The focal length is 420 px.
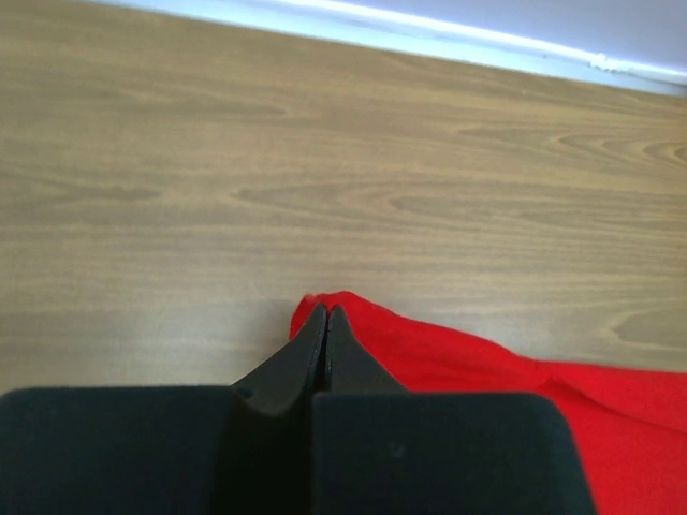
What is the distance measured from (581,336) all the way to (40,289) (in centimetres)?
40.8

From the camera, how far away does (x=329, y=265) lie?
1.041 ft

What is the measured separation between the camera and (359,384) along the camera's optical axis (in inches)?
3.15

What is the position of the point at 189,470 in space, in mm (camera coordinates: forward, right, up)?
(30, -11, -15)

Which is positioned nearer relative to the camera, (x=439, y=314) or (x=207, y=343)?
(x=207, y=343)

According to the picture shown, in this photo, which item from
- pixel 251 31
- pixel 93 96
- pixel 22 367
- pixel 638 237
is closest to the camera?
pixel 22 367

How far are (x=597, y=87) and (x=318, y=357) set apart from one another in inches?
17.12

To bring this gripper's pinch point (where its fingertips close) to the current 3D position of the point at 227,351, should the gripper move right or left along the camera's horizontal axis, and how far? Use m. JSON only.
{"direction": "left", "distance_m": 0.077}

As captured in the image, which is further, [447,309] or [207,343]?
[447,309]

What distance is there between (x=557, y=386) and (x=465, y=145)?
212mm

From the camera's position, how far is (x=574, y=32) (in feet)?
1.28

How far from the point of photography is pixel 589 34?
0.39 metres

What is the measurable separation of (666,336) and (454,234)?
21.0cm

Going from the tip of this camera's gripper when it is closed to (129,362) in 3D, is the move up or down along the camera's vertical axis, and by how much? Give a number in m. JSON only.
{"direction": "down", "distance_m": 0.048}

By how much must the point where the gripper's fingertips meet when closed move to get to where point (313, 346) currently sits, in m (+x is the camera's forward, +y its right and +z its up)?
(-0.045, -0.002, -0.002)

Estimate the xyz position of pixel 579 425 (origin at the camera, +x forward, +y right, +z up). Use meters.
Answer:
(0.325, 0.182, -0.127)

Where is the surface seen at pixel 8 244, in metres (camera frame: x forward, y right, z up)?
(0.279, -0.227, 0.012)

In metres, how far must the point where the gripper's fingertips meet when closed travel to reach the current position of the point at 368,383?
0.07

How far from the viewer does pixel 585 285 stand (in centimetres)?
35.6

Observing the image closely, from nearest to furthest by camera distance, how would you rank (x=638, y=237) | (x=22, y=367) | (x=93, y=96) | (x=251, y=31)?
(x=22, y=367) < (x=93, y=96) < (x=251, y=31) < (x=638, y=237)

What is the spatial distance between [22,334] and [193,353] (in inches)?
4.29

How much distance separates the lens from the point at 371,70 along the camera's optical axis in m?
0.36

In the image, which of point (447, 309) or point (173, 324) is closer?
point (173, 324)

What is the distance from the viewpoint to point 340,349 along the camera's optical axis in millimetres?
101

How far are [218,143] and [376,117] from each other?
12.9cm

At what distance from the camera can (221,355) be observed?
291mm

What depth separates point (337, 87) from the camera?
347 mm
